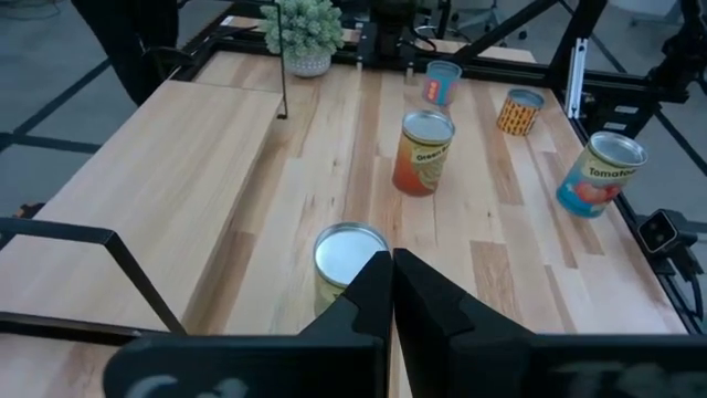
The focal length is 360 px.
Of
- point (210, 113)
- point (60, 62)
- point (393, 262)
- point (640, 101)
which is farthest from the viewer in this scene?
point (60, 62)

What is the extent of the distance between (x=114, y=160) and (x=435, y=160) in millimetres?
403

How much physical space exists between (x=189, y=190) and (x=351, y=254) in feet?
0.741

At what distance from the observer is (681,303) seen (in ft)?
1.347

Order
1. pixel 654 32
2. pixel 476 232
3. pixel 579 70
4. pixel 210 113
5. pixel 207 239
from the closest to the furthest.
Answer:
1. pixel 207 239
2. pixel 476 232
3. pixel 210 113
4. pixel 579 70
5. pixel 654 32

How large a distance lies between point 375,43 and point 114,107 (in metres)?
1.920

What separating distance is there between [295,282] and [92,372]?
7.76 inches

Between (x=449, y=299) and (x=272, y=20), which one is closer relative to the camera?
(x=449, y=299)

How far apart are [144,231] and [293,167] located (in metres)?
0.216

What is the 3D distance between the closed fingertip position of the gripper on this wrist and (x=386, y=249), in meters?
0.216

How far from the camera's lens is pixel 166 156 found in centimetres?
45.3

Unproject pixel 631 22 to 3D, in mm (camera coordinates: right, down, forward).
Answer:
(2608, -1714, 3363)

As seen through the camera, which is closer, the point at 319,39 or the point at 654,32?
the point at 319,39

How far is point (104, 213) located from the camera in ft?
1.255

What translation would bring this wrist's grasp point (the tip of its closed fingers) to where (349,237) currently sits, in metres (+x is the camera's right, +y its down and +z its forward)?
(-0.017, 0.011, 0.212)

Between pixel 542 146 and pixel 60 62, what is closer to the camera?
pixel 542 146

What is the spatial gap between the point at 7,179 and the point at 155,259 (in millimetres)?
1858

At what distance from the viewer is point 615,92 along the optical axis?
0.733 meters

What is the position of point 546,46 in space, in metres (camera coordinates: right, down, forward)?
(1.533, -1.263, 2.869)

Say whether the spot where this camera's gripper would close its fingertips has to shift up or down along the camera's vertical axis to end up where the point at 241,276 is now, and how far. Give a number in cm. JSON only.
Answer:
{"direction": "down", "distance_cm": 6.2}

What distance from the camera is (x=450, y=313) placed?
0.216ft

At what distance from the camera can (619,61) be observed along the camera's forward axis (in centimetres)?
279.1

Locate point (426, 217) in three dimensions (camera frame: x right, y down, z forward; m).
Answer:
(0.093, 0.019, 0.478)

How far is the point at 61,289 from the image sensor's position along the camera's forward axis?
32.1 cm

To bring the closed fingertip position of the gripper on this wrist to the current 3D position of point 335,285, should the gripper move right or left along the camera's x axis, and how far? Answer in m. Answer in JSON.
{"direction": "left", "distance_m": 0.028}

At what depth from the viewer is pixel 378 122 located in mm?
618

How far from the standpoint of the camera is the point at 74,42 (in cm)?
248.9
